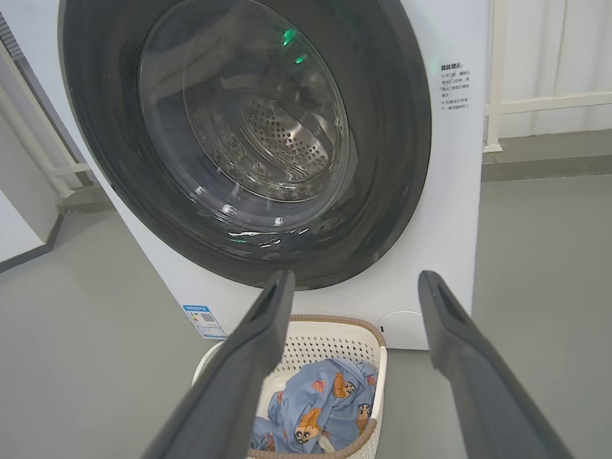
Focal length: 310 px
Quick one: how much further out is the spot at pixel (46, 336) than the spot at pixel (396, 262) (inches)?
18.7
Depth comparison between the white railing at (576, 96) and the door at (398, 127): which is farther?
white railing
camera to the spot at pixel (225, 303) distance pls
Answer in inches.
24.9
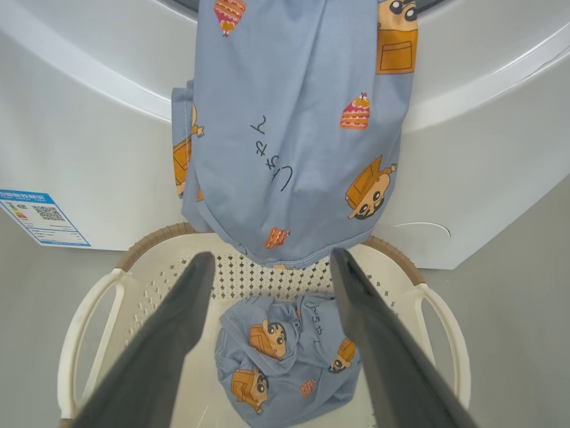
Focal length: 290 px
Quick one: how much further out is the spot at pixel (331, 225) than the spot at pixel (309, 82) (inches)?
2.0
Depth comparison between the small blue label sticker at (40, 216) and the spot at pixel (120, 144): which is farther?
small blue label sticker at (40, 216)
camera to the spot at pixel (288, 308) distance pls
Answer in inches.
13.5
